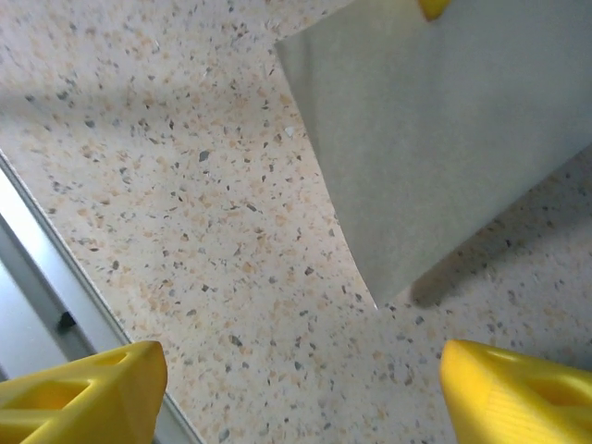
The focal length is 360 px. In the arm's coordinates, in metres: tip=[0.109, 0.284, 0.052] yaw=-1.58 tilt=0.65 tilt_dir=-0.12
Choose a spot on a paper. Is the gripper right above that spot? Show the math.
Paper: at (437, 119)
Going straight down, the gripper lands at: (293, 339)
Gap right in the picture ≈ 0.059 m
Gap up in the picture ≈ 0.087 m
Picture right, in the arm's axes = (cos(yaw), sin(yaw)) = (cos(-1.58), sin(-1.58)) = (-0.009, -1.000)
Picture up, in the arm's axes = (-sin(yaw), cos(yaw)) = (1.000, -0.009)
Move = gap right * picture right + gap up * picture up = 0.059 * (-0.009, -1.000) + 0.087 * (1.000, -0.009) = (0.086, -0.060) m
New position = tip + move = (0.109, 0.284) + (0.086, -0.060) = (0.195, 0.224) m
Length of the move = sqrt(0.086^2 + (-0.060)^2) = 0.105 m
Lined up (within 0.02 m)? 0.105 >= 0.02, so no
